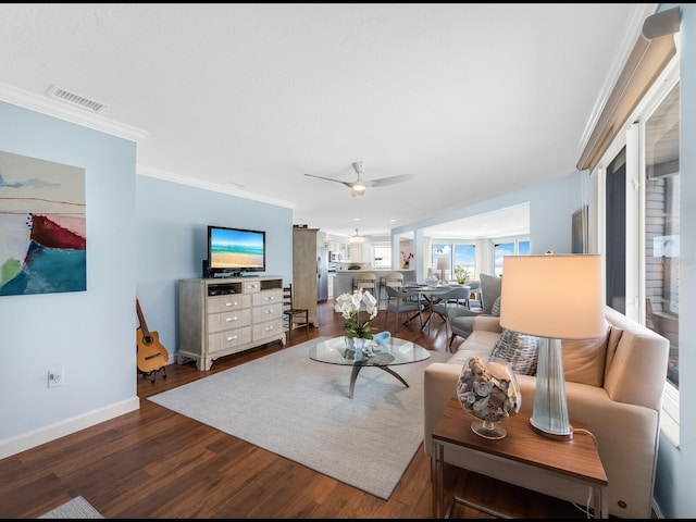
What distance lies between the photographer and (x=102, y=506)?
5.02 feet

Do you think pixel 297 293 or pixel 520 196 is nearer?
pixel 520 196

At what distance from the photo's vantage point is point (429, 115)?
2.21 meters

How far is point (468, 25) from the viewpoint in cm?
136

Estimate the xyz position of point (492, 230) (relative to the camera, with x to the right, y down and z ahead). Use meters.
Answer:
(4.65, -1.00, 9.88)

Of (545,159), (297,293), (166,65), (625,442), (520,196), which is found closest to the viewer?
(625,442)

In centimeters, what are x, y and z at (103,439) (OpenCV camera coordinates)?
(-167, 123, 210)

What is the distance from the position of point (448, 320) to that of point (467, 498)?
323cm

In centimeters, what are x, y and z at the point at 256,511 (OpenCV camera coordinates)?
(-45, 122, 150)

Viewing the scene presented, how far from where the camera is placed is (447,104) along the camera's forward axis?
206 cm

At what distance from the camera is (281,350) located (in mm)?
4215

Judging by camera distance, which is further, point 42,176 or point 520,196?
point 520,196

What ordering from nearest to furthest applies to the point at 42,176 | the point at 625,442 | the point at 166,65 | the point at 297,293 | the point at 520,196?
the point at 625,442, the point at 166,65, the point at 42,176, the point at 520,196, the point at 297,293

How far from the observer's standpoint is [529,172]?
3.69 m

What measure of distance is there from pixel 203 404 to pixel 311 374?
1.07m

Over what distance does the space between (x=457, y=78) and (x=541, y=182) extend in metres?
3.14

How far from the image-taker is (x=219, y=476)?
1.74 metres

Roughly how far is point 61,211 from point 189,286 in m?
1.63

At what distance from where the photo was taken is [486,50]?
1.53 m

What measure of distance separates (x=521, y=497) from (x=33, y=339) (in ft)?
10.1

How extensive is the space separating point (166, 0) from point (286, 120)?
1093 millimetres

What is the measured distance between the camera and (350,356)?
276 centimetres

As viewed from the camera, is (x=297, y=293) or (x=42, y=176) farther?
(x=297, y=293)
